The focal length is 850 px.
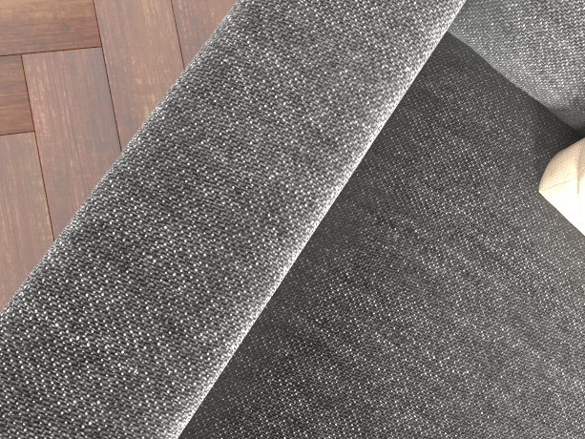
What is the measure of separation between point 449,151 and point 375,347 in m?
0.30

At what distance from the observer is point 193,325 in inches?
31.3

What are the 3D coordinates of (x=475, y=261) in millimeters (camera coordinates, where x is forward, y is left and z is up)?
(1168, -255, -58)

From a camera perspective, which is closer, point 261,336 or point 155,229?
point 155,229

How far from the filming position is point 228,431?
41.7 inches

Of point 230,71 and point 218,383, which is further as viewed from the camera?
point 218,383

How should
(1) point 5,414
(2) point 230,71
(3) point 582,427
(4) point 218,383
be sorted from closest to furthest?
(1) point 5,414 → (2) point 230,71 → (4) point 218,383 → (3) point 582,427

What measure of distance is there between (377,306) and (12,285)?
24.6 inches

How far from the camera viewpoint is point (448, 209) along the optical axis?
3.86 ft

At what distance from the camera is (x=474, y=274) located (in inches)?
45.8

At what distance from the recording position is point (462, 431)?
1.11 meters

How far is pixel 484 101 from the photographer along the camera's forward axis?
48.6 inches

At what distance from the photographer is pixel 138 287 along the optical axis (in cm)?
79

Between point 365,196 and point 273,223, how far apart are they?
0.36 metres

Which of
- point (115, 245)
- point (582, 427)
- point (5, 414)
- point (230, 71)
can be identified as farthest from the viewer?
point (582, 427)

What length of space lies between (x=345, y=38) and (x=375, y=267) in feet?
1.19

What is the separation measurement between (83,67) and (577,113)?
0.82 meters

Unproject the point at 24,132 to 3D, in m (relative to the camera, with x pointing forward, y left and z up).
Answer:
(1.43, 0.45, 0.14)

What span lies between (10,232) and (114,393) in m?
0.71

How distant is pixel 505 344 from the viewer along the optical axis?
115 cm

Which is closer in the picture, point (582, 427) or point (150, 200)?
point (150, 200)

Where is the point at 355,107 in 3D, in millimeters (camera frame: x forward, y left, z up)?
(877, -65, 115)

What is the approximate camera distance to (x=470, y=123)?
4.00 ft
